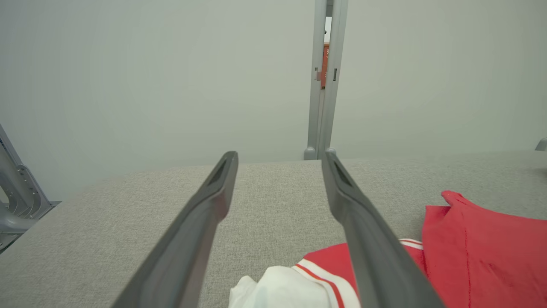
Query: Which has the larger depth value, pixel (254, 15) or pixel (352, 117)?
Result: Comparing pixel (254, 15) with pixel (352, 117), the object at greater depth is pixel (352, 117).
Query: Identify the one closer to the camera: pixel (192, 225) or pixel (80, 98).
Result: Comparing pixel (192, 225) and pixel (80, 98), the smaller distance from the camera belongs to pixel (192, 225).
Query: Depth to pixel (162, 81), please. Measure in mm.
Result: In this image, the depth of pixel (162, 81) is roughly 602 millimeters.
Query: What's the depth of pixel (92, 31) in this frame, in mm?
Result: The camera depth at pixel (92, 31) is 530 millimeters.
